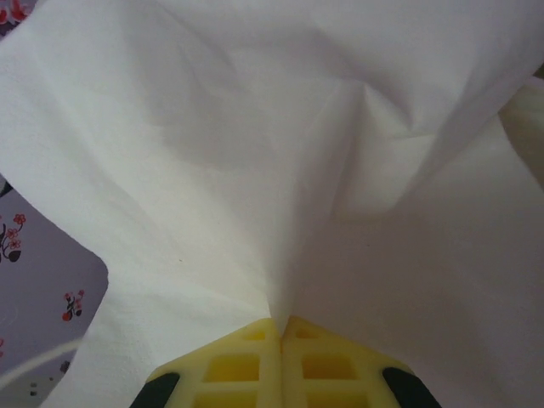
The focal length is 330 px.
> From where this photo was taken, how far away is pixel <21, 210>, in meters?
0.664 m from the camera.
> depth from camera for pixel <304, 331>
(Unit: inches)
It's 3.2 in away.
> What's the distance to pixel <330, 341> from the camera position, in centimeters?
That's 7.5 cm.
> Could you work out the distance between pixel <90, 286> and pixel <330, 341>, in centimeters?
Close to 82.9 cm.
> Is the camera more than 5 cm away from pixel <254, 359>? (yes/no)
Yes
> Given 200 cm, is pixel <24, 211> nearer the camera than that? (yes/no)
Yes
